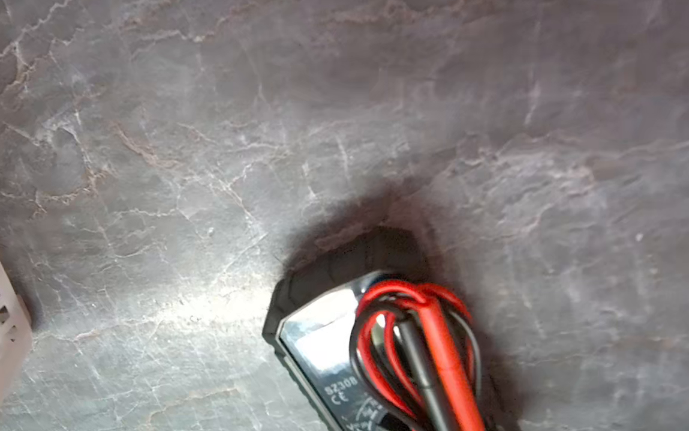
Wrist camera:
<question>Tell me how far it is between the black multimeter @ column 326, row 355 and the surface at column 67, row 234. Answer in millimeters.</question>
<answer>131 millimeters.</answer>
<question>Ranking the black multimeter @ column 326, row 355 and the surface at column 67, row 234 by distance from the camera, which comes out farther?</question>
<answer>The surface at column 67, row 234.</answer>
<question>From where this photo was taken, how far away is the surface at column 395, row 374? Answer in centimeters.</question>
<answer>13.8 centimeters.</answer>
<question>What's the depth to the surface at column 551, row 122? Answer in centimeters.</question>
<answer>15.3 centimeters.</answer>
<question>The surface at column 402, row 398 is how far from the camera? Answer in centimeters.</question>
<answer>13.9 centimeters.</answer>
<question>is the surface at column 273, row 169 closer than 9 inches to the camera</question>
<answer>Yes.</answer>
